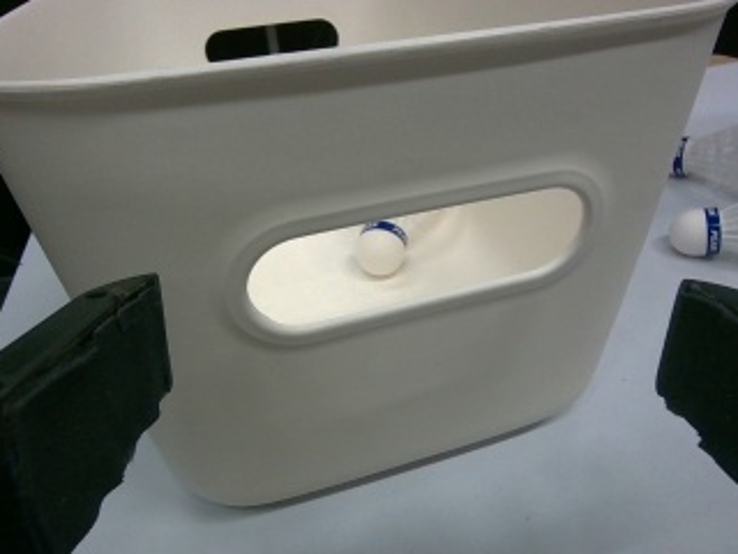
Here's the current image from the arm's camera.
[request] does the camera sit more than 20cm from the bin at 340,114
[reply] no
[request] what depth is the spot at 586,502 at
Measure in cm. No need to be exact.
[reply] 17cm
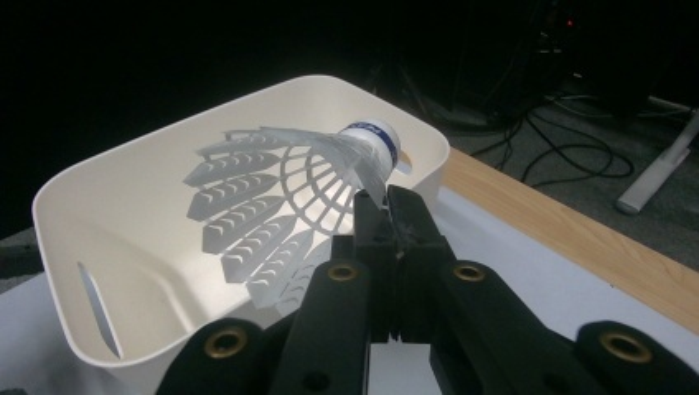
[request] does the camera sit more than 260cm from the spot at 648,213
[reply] no
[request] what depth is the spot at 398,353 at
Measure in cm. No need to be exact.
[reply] 30cm
